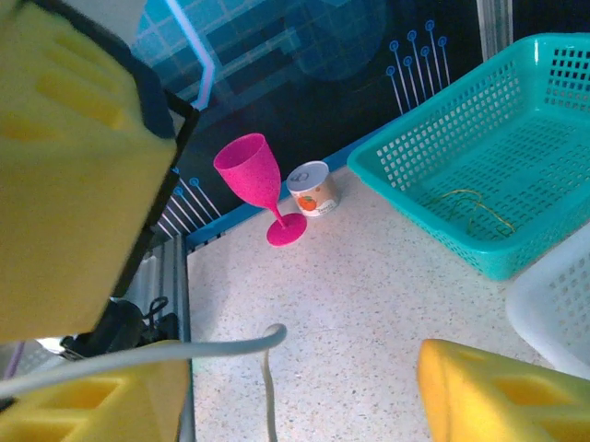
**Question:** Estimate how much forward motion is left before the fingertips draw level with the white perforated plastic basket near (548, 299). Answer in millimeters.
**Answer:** 158 mm from the fingertips.

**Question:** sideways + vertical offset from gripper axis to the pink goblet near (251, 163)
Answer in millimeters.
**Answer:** In gripper coordinates, pointing the fingers straight at the pink goblet near (251, 163) calls for a shift of 64 mm to the left and 68 mm down.

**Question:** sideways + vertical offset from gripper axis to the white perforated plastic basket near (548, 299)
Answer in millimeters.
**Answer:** The gripper should go 196 mm to the right and 105 mm down.

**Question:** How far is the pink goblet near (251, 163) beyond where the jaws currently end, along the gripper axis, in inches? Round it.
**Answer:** 16 in more.

